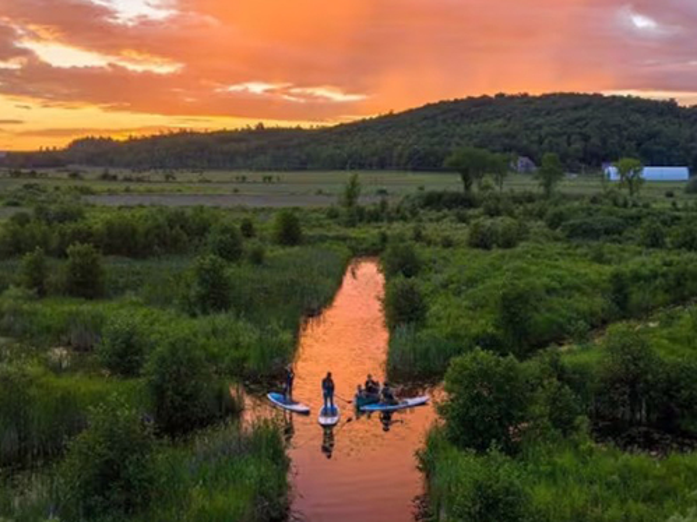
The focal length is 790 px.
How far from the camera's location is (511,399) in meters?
26.6

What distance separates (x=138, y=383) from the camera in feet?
106

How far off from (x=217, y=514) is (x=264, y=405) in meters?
12.5

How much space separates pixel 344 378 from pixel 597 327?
18.0m

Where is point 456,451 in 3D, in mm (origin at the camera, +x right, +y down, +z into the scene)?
(3559, 6308, 25995)

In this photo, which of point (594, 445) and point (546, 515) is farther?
point (594, 445)

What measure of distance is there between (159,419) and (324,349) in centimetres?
1557

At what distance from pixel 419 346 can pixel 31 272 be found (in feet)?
92.7

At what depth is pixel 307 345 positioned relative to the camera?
1818 inches

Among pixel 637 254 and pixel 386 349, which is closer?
pixel 386 349

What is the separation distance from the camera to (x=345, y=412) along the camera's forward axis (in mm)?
34447

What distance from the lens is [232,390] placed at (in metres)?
35.1

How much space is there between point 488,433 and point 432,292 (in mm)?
28323

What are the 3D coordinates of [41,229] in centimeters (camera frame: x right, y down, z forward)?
(-2748, -281, 7108)

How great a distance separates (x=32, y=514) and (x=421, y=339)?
23786 millimetres

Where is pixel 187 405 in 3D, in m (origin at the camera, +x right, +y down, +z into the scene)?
(-6.28, 5.66, 30.96)

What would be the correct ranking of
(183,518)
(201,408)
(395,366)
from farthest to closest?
1. (395,366)
2. (201,408)
3. (183,518)

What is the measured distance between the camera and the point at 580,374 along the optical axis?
109 feet

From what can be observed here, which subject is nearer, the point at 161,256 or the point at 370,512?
the point at 370,512

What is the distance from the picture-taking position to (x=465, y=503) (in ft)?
63.5

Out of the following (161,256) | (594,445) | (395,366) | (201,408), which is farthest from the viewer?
(161,256)

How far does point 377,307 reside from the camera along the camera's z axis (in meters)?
57.6

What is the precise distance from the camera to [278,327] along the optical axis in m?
45.1
